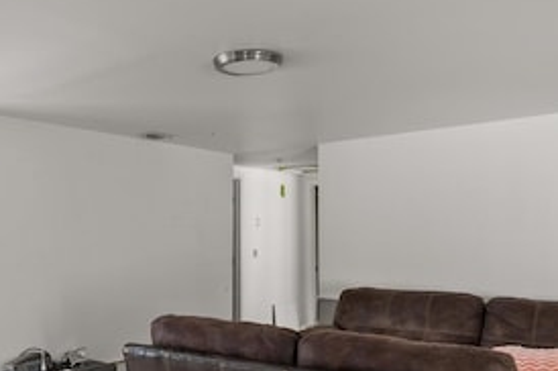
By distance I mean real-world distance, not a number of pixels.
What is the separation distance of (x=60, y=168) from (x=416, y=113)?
2606 millimetres

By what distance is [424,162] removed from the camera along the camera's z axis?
15.8 feet

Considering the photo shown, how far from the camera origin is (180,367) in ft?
8.71

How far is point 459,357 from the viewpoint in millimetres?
2108

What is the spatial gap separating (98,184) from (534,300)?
3.31 meters

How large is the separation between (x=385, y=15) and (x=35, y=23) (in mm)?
1366

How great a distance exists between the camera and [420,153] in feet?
15.9

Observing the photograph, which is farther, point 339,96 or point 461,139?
point 461,139

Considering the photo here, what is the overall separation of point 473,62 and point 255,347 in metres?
1.76

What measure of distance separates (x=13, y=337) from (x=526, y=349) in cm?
335

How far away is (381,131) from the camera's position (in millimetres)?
4853

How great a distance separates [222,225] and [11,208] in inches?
92.1

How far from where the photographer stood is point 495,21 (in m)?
2.46

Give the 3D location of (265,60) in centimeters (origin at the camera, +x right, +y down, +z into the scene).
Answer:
(-7, -56, 272)

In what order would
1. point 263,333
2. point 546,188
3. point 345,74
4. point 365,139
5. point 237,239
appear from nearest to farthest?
point 263,333 < point 345,74 < point 546,188 < point 365,139 < point 237,239

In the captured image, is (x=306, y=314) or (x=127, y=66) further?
(x=306, y=314)

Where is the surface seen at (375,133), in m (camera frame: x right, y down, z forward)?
(0.78, -0.41, 4.95)

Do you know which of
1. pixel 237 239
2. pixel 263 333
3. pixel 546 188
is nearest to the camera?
pixel 263 333

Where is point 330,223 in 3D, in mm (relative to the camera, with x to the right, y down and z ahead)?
(448, 357, 5256)

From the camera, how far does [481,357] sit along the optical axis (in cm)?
208

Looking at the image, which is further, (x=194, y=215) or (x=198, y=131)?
(x=194, y=215)

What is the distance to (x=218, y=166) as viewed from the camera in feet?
18.9

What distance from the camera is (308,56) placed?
9.23 feet
